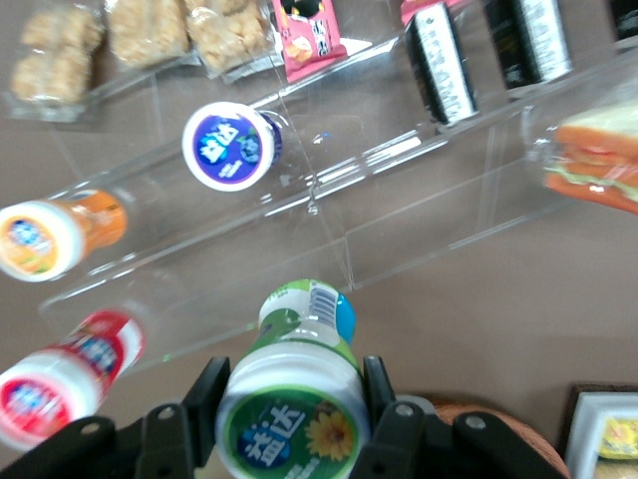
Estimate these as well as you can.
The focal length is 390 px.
From the viewpoint of this photo, the spot at pixel (162, 196) is 421mm away.
From the lens, the spot at pixel (338, 316) is about 184mm away.
The spot at pixel (609, 301) sits 436mm from the camera.
In the comparison between the spot at pixel (258, 131) and the spot at pixel (412, 105), the closer to the camera is the spot at pixel (258, 131).
Looking through the camera, the spot at pixel (103, 424) is about 100mm away.
The spot at pixel (162, 196) and the spot at pixel (103, 424) are 355mm apart.
The spot at pixel (57, 334) appears at a camera distance of 470mm.
The 3D distance between the spot at pixel (57, 334) and the spot at pixel (258, 131) comes to 415mm.
